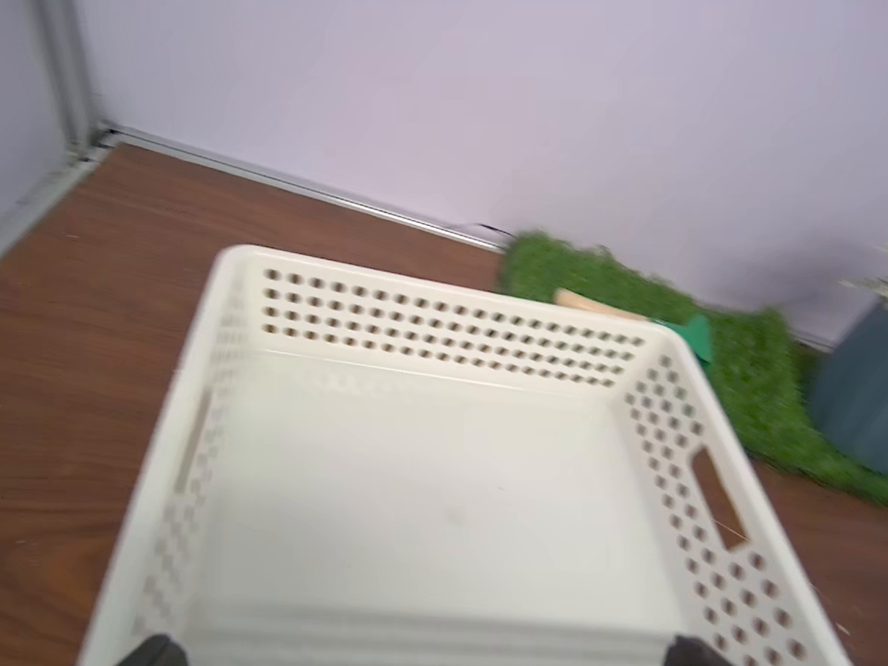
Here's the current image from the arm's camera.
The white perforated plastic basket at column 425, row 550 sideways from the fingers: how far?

Something like 0.4cm right.

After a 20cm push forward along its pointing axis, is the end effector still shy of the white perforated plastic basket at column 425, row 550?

no

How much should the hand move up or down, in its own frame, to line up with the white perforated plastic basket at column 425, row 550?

Shift 14.6cm down.

